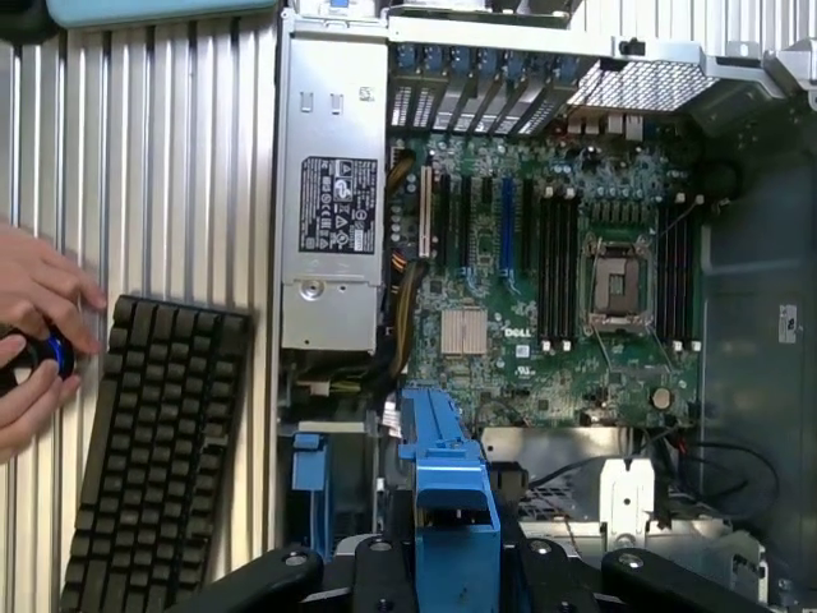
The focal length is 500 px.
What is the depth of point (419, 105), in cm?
43.1
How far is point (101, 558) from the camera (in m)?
0.45
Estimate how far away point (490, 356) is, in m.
0.49
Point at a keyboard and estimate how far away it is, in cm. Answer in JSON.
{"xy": [161, 446], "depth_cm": 45.4}
